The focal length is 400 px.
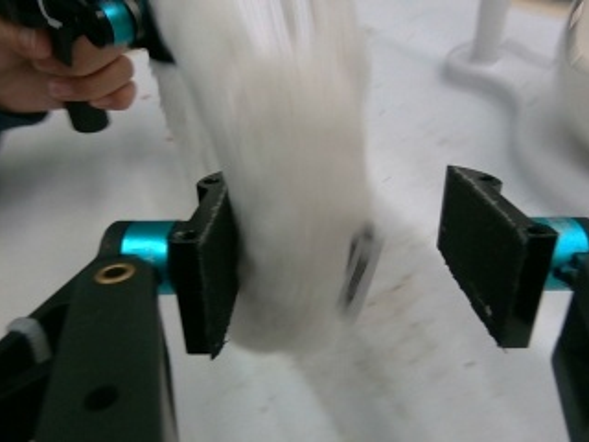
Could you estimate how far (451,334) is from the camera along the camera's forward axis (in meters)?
0.166

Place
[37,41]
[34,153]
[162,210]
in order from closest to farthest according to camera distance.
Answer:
[37,41]
[162,210]
[34,153]

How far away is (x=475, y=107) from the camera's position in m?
0.279

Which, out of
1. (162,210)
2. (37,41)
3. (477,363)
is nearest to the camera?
(477,363)

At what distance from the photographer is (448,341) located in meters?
0.164

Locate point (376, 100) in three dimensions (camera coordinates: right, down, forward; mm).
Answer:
(64, -94, 310)

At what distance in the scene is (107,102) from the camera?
0.277m

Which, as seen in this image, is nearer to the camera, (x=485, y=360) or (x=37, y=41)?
(x=485, y=360)

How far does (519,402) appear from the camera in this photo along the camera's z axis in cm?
14.3

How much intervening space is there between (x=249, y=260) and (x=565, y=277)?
76 mm

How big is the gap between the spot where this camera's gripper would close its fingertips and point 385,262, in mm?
94

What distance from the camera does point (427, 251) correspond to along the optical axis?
0.198m

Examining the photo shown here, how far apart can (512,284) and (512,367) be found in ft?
0.309

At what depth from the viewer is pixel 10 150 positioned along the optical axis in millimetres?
366

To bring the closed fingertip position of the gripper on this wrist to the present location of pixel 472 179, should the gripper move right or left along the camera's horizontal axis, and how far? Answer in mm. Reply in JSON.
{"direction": "right", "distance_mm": 31}

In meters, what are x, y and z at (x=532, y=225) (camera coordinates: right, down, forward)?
(0.048, 0.001, 0.079)

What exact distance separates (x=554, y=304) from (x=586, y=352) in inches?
4.39

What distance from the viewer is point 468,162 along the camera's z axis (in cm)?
24.0

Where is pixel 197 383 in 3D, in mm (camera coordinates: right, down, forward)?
(-41, 70, 173)

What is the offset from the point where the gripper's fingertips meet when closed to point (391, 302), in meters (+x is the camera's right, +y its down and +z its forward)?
(0.031, 0.031, 0.071)

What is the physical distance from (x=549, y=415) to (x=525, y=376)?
15 mm

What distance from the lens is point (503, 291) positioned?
0.084 metres

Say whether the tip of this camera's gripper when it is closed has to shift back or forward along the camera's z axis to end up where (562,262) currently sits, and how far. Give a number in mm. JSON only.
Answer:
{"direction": "back", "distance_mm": 31}

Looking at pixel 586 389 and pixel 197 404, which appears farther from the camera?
pixel 197 404

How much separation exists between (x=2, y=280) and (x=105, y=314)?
232mm

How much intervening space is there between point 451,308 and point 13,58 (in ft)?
0.939

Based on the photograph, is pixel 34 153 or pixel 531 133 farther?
pixel 34 153
